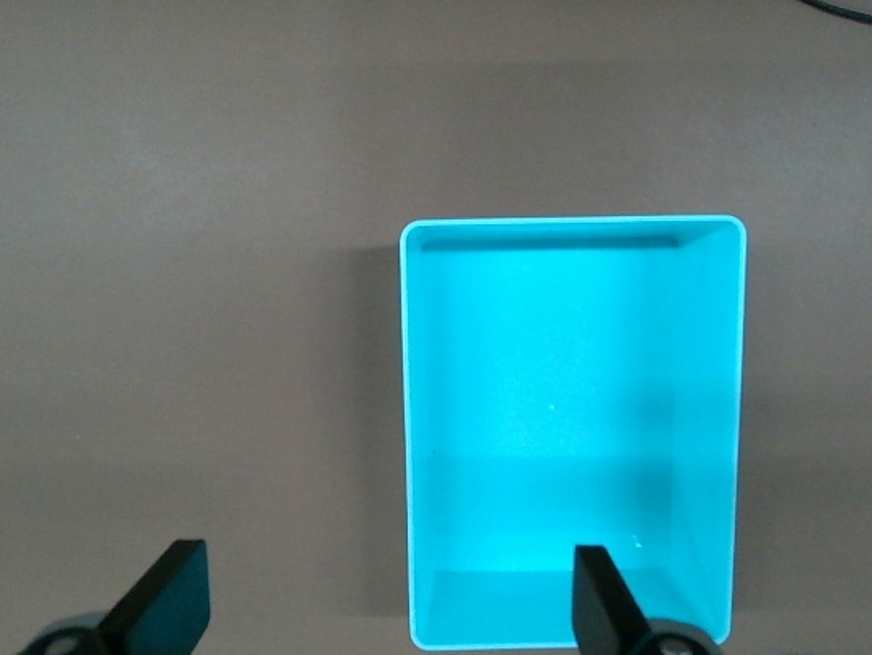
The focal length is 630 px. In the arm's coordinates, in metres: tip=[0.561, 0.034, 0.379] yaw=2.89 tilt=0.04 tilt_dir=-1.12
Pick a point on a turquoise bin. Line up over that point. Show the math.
Turquoise bin: pixel (573, 425)
Where the gripper would land: (432, 361)
Offset right in the image ≈ 0.123 m
Offset up in the image ≈ -0.057 m
Image right, in the arm's axes = (cos(yaw), sin(yaw)) = (cos(2.89), sin(2.89)) = (-0.969, 0.249)
Image up, in the arm's axes = (-sin(yaw), cos(yaw)) = (-0.249, -0.969)
Move = offset right × image right + offset up × image up = 0.123 × (-0.969, 0.249) + (-0.057) × (-0.249, -0.969) = (-0.105, 0.086) m
Goal = tip + move = (0.561, 0.034) + (-0.105, 0.086) = (0.456, 0.120) m
Distance to move = √((-0.105)² + 0.086²) = 0.136 m
Lined up already (within 0.02 m)? 0.136 ≥ 0.02, so no
